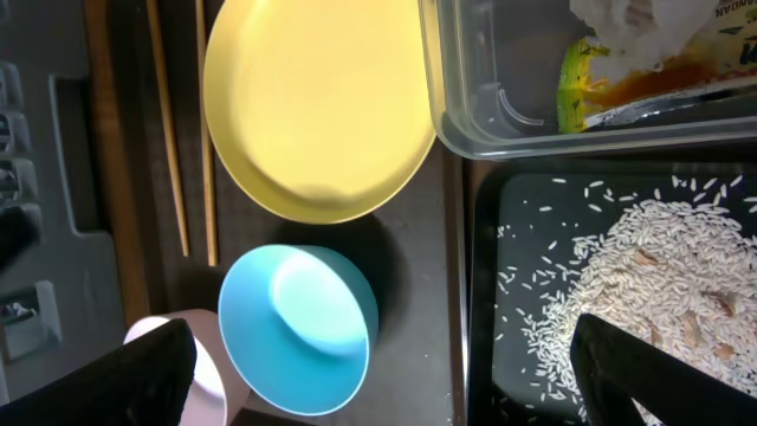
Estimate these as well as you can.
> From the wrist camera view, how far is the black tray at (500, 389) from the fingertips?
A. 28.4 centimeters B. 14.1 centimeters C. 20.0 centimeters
C
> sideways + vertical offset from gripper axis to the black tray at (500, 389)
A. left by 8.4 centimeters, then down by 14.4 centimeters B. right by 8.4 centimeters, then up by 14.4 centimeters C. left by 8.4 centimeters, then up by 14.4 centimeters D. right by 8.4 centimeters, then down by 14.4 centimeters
D
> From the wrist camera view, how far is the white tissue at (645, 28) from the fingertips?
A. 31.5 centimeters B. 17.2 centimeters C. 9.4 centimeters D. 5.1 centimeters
B
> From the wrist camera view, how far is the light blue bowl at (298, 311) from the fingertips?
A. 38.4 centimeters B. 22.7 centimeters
B
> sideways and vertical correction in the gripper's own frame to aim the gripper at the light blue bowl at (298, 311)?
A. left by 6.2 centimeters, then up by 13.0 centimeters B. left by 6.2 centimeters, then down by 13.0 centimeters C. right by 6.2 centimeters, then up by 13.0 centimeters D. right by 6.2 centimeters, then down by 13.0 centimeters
B
